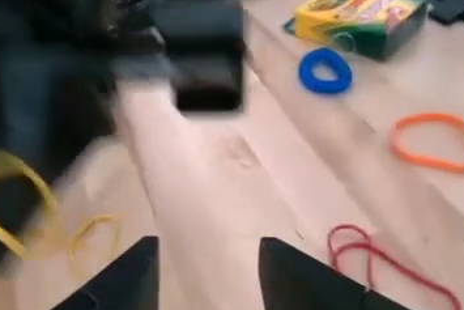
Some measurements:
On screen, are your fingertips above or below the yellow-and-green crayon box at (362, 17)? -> below
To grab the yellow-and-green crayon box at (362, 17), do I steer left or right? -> right
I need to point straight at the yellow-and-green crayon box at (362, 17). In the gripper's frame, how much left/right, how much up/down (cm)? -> 16.1 cm to the right; 6.8 cm up
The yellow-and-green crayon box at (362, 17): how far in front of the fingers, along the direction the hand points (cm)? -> 31.6 cm
